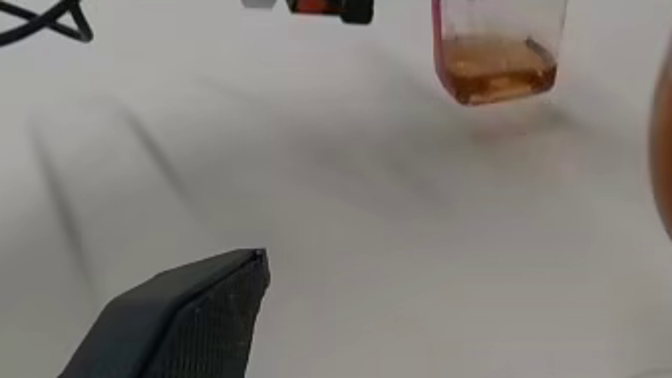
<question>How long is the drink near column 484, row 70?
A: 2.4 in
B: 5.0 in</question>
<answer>A</answer>
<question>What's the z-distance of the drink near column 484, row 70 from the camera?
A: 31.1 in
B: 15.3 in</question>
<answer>B</answer>
